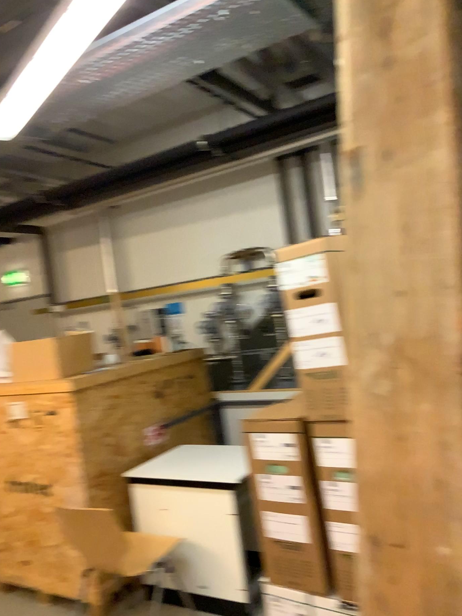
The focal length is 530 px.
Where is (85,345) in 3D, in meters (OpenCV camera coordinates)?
(-0.94, 0.24, 3.43)

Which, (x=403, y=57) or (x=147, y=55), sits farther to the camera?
(x=147, y=55)

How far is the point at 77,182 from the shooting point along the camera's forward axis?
4355 mm

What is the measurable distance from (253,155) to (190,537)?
2.64 meters

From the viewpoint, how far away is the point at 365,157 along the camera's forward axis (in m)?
1.11

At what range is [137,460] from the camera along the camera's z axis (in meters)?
3.39

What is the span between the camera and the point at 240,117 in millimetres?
3630

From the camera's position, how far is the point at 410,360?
1.05m

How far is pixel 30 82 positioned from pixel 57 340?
1.54m

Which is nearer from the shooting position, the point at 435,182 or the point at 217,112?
the point at 435,182

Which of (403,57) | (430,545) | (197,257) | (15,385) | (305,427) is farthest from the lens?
(197,257)

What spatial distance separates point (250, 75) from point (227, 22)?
0.88m

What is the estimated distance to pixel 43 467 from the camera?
315 centimetres

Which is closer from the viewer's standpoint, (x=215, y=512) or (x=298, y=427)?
(x=298, y=427)

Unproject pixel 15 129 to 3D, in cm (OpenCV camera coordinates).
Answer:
(-120, -99, 296)

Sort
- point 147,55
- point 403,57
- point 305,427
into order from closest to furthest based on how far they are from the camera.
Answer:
point 403,57 → point 305,427 → point 147,55

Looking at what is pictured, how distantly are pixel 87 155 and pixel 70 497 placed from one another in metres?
2.76

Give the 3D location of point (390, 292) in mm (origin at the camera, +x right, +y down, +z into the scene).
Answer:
(327, -31, 1088)

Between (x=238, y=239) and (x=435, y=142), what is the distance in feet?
12.4

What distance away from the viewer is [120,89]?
9.22ft

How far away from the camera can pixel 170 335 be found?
451 centimetres

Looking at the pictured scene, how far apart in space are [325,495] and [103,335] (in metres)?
1.98

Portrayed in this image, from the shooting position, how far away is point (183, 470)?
3.10m
